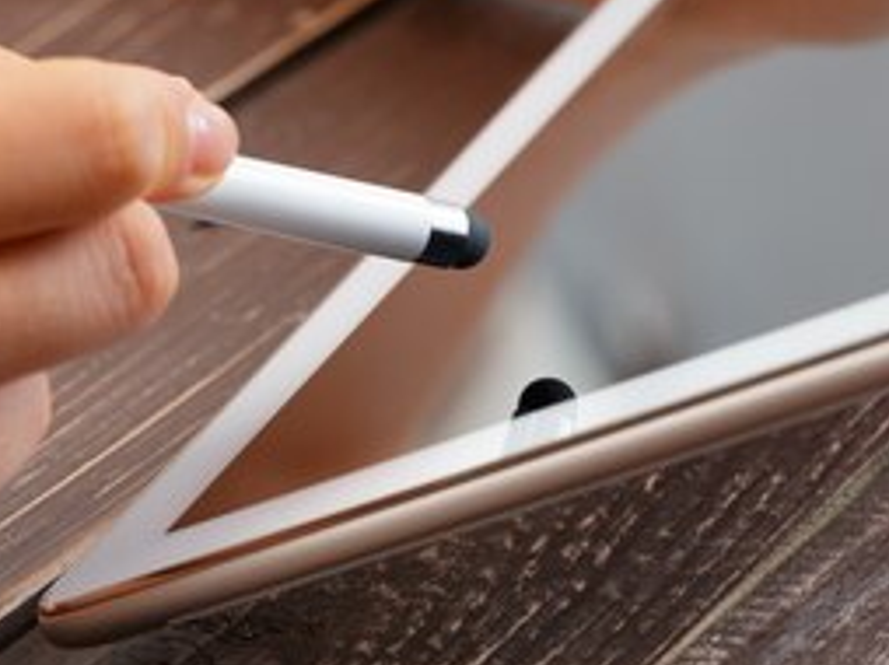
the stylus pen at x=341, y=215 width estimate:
0.3 in
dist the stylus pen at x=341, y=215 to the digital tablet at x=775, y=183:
2.3 in
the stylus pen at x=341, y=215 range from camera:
26.1 in
